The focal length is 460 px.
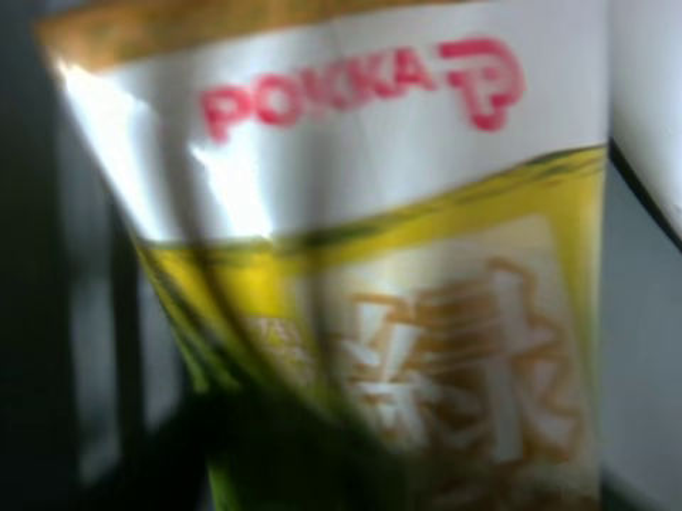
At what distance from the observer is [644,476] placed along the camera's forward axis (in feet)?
0.384

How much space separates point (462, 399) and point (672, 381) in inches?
3.34

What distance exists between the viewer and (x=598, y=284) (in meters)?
0.104

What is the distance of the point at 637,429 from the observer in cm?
11.4

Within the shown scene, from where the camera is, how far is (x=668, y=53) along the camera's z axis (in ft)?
0.220

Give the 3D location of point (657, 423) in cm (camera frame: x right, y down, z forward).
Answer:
(8.0, 4.2, 11.4)

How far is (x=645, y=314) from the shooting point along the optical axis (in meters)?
0.107

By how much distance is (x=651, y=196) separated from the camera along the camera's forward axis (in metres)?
0.091

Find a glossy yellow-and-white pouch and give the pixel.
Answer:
(384, 286)

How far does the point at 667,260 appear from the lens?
105mm

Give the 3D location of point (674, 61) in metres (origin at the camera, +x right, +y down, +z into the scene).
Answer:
(0.049, -0.029, 0.067)

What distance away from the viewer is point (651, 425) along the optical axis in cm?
11.4
